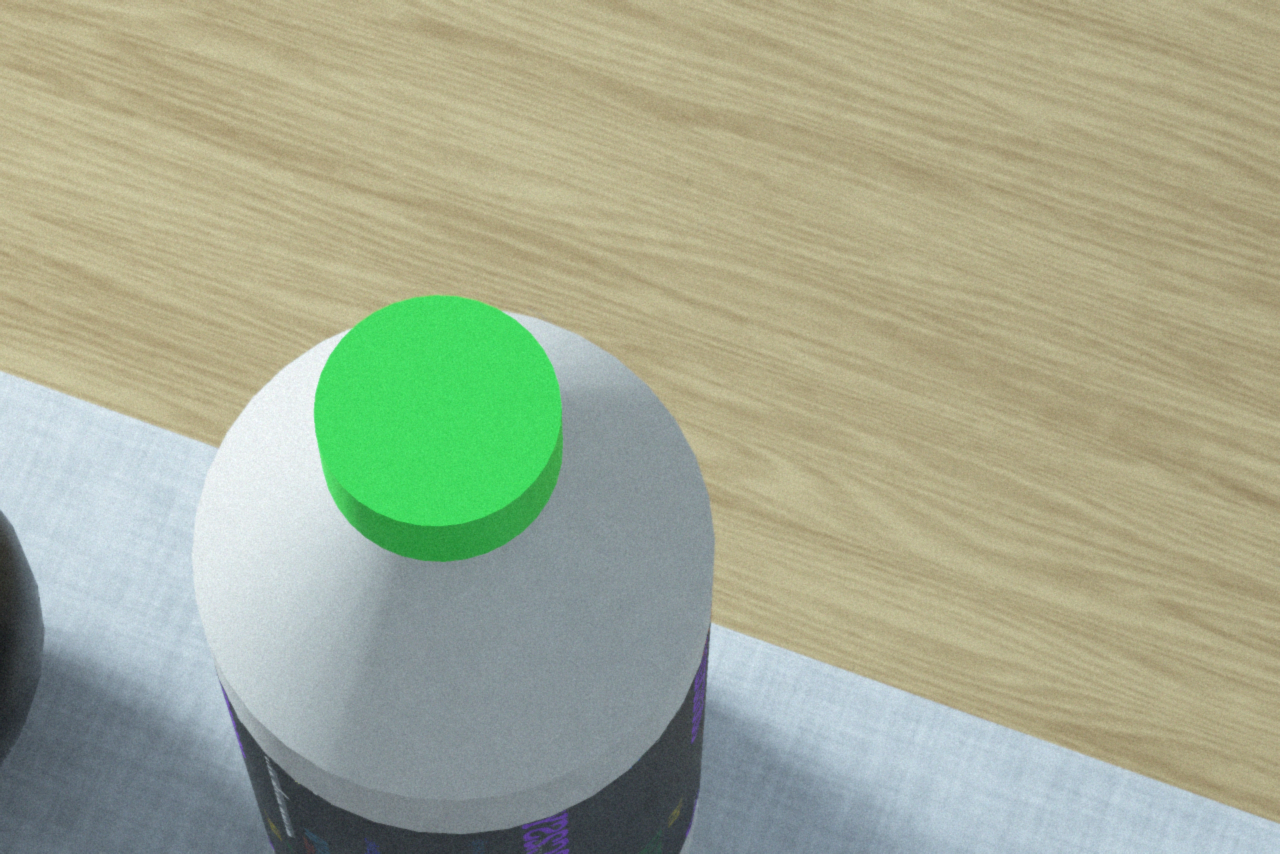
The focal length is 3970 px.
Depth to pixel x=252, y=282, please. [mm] 1560 mm
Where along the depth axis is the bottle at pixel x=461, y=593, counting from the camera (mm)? 495 mm
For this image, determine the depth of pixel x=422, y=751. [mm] 510 mm
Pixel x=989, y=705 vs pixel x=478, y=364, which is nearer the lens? pixel x=478, y=364
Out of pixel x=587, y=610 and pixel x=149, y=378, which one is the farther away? pixel x=149, y=378
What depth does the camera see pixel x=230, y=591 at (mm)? 517 mm
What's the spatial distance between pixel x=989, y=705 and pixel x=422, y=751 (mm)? 1004 mm
